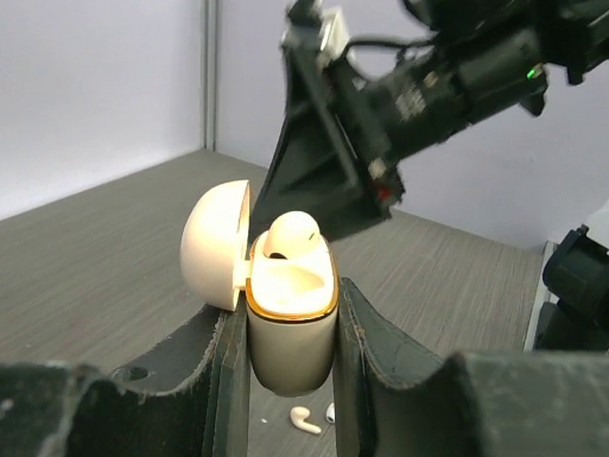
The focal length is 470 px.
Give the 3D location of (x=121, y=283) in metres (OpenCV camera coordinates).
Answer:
(-0.224, 0.067, 0.568)

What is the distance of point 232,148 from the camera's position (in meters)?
1.034

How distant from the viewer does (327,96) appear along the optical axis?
268mm

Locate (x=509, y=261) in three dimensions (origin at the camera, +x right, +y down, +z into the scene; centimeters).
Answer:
(31.7, 5.1, 71.8)

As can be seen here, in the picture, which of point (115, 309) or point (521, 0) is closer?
point (521, 0)

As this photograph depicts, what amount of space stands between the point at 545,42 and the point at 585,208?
1.778 ft

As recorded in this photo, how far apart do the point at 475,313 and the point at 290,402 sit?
0.282 meters

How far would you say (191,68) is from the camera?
949 mm

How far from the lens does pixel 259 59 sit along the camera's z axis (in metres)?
0.920

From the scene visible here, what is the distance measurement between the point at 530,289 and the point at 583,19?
47.2 cm

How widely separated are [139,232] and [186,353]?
640mm

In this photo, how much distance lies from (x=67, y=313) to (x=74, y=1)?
480 millimetres

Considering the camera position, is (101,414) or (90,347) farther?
(90,347)

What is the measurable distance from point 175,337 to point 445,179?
0.781m

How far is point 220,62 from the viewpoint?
0.971m

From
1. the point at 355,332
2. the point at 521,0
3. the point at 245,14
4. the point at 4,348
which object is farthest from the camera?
the point at 245,14

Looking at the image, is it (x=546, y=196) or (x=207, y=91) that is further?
(x=207, y=91)

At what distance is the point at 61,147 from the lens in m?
0.754

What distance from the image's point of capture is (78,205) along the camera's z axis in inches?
28.92

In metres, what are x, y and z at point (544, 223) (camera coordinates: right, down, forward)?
(0.394, -0.008, 0.763)

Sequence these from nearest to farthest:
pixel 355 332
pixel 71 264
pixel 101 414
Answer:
pixel 101 414 → pixel 355 332 → pixel 71 264

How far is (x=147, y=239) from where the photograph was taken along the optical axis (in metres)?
0.665

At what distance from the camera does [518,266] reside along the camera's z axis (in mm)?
706
